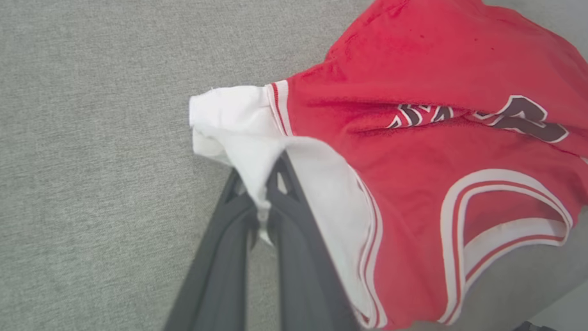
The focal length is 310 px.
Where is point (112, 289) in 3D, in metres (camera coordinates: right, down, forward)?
(-0.101, 0.069, 0.176)

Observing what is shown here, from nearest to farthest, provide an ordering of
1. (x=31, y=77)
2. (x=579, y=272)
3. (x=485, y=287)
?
(x=31, y=77)
(x=485, y=287)
(x=579, y=272)

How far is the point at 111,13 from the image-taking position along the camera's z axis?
234mm

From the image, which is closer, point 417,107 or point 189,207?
point 189,207

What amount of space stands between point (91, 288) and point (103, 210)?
4.3 centimetres

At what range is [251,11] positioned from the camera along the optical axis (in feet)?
0.872

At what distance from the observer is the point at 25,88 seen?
196 millimetres

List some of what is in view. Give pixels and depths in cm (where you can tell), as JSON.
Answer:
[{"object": "sleeve", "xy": [231, 109]}, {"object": "garment", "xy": [443, 77], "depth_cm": 26.0}, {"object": "cushion", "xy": [27, 102], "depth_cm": 19.3}]

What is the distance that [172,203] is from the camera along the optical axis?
0.647ft

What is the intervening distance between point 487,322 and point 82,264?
280 mm

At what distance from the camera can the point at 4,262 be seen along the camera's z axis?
16.5 cm

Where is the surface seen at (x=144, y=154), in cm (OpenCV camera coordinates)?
(-9.8, -0.7, 20.1)

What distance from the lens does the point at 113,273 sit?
17.8 cm

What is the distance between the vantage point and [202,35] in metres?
0.244

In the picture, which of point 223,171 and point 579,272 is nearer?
point 223,171

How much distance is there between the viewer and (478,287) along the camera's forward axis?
248 millimetres

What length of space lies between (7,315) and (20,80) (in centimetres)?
14.8

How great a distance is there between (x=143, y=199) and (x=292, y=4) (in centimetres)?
21.4
